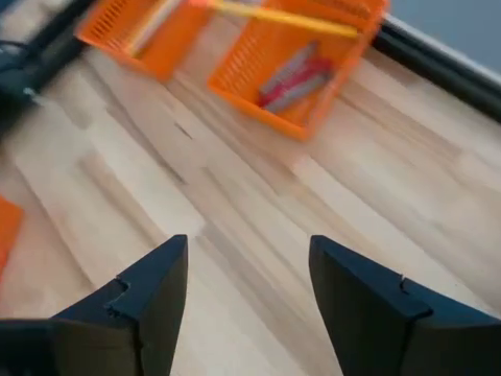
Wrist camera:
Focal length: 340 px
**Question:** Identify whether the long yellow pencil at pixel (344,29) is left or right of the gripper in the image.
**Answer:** right

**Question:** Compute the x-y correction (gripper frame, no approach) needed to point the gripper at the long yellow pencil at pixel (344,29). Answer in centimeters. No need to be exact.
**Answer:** It's 12 cm right and 9 cm up in the gripper's frame.

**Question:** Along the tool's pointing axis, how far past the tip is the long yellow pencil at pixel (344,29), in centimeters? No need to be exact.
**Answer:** About 29 cm, forward only.

